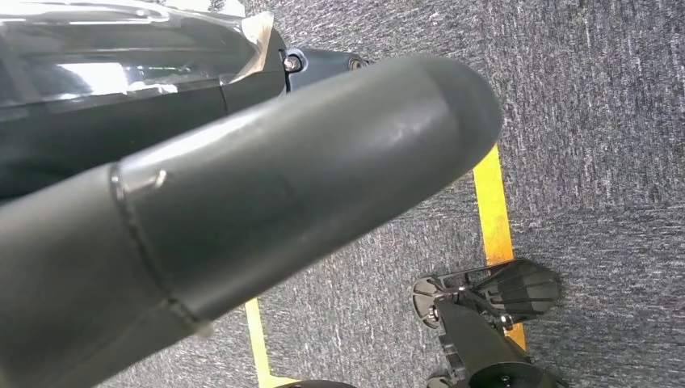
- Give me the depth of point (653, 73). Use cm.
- 49.8 centimeters
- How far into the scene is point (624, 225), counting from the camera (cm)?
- 52.6 centimeters
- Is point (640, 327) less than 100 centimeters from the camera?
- yes
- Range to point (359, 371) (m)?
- 0.738 meters
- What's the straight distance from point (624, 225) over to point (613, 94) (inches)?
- 7.9 inches
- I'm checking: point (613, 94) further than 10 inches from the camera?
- yes
